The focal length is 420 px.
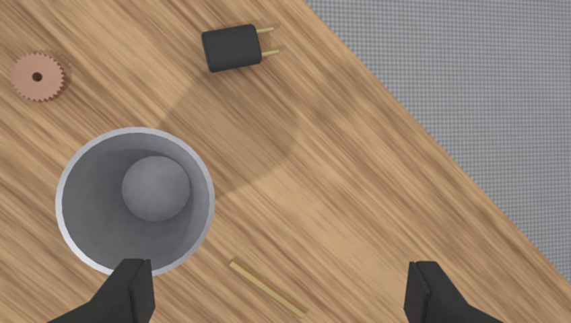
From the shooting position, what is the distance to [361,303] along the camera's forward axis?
37.6 cm

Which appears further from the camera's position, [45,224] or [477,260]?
[477,260]

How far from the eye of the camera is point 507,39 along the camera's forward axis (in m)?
1.294

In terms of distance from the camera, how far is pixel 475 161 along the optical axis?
1.274m

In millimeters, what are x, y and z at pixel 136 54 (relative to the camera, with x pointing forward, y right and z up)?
(334, -119, 86)

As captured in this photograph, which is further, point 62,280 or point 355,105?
point 355,105

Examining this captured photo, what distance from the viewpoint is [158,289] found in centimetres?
33.9

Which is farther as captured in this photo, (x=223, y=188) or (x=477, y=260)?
(x=477, y=260)

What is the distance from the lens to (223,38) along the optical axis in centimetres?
32.8

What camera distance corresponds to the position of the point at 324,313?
36.9cm

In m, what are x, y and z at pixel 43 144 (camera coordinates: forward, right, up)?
(0.320, -0.185, 0.013)

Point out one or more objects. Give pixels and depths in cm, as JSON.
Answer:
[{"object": "charger", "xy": [234, 47], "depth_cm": 33.0}, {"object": "cup", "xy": [135, 200], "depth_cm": 33.1}, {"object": "gear", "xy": [30, 73], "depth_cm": 31.0}]

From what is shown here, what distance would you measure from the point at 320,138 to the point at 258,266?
0.122 meters

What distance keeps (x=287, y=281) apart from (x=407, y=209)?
12.8cm

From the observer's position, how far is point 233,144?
13.81 inches

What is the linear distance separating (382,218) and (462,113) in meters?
1.010

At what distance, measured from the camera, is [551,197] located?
1.332 meters

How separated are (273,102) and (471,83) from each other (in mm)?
1094
